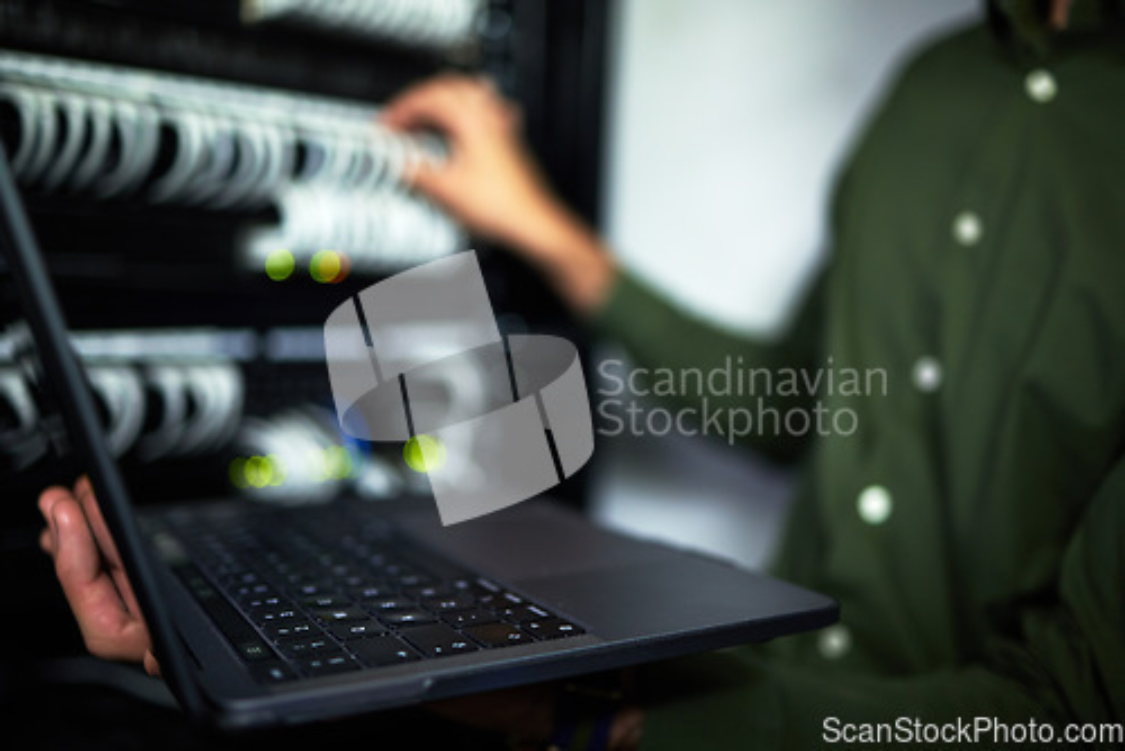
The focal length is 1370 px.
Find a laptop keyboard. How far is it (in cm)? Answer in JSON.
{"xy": [340, 592], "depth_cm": 67.7}
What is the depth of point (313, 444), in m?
0.958
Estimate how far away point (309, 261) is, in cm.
94.6
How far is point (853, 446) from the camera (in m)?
0.965
